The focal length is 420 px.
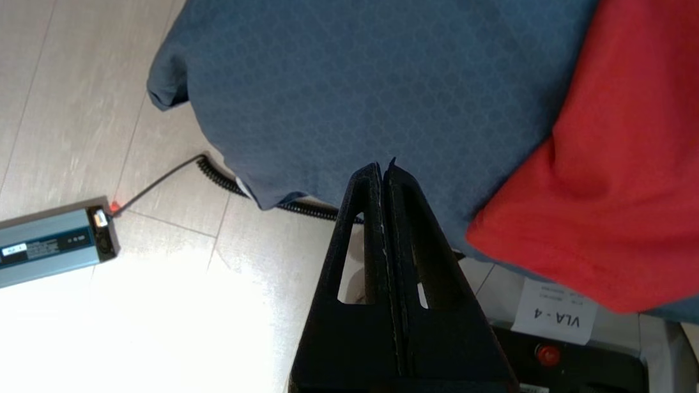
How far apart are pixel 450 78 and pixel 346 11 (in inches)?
2.27

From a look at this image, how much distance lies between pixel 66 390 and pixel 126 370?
0.400ft

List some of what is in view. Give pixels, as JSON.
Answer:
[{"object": "coiled cable", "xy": [223, 177]}]

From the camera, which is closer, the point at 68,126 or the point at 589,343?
the point at 589,343

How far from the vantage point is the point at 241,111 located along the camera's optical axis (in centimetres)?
23.4

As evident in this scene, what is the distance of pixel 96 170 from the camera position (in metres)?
0.771

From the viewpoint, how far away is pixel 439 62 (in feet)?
0.636

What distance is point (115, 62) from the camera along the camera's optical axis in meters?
0.762

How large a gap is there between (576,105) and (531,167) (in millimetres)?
35

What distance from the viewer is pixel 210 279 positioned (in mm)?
786

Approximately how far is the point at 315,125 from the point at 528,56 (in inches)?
4.25

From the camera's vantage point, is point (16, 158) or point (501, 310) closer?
point (501, 310)

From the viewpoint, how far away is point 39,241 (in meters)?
0.730

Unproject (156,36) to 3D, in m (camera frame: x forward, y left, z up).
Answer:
(0.766, 0.360, 0.299)

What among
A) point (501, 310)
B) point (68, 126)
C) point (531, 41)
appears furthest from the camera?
point (68, 126)

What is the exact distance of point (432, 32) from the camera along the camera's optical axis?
0.620 feet

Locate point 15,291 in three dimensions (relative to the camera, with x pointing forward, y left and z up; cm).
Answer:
(77.2, 63.1, -17.9)

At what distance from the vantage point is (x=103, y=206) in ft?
2.528
